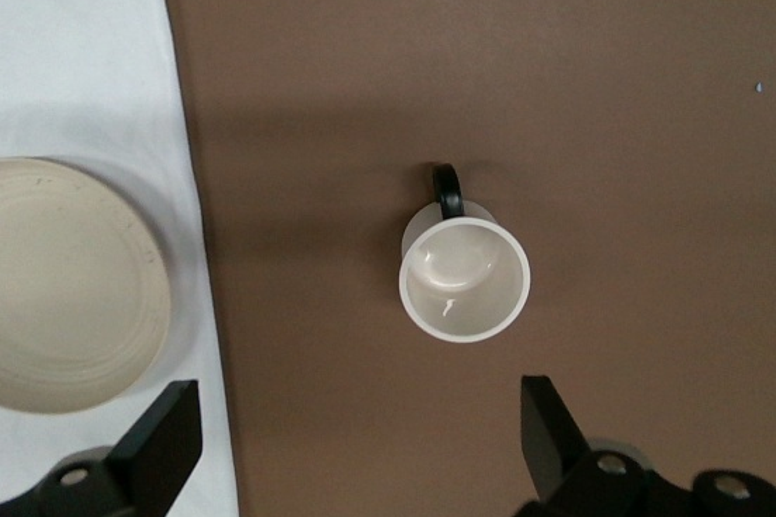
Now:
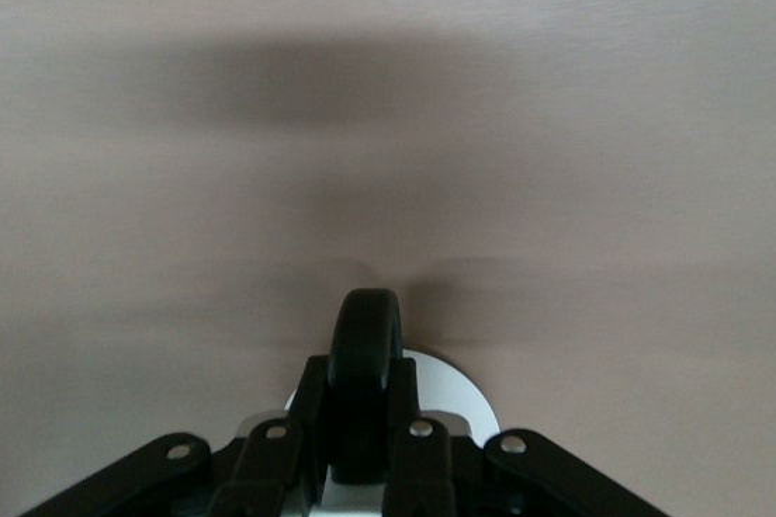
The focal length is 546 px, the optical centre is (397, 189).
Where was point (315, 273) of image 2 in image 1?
[398, 168]
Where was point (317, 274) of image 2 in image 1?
[398, 169]
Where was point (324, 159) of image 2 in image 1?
[403, 115]
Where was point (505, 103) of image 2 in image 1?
[481, 90]
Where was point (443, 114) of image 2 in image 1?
[455, 95]
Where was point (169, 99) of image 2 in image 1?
[336, 89]
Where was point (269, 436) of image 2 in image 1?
on the gripper
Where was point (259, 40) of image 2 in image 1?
[377, 64]
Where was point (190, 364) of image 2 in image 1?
[335, 217]
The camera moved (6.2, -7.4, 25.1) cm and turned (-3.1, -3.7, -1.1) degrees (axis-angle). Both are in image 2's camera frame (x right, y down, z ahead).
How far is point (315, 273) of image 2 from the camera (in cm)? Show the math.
In image 1: (398, 168)
Lens distortion: small
With the camera's turn undone = (398, 168) rotated by (3.1, 3.7, 1.1) degrees = (434, 139)
Shift in y = 139 − 273 = -134 px
Pixels from centre = 139 − 189 = -50 px
Depth = (focal length × move down − pixels from centre × move ahead) / shift = (546 × (-7.4) − (-50) × 25.1) / (-134) = (-4040.4 − (-1255)) / (-134) = -2785.4 / (-134) = 20.8 cm
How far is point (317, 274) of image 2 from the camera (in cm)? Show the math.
In image 1: (398, 169)
Lens distortion: small
With the camera's turn undone = (398, 169) rotated by (3.1, 3.7, 1.1) degrees = (434, 140)
Shift in y = 140 − 274 = -134 px
Pixels from centre = 140 − 189 = -49 px
Depth = (focal length × move down − pixels from centre × move ahead) / shift = (546 × (-7.4) − (-49) × 25.1) / (-134) = (-4040.4 − (-1229.9)) / (-134) = -2810.5 / (-134) = 21.0 cm
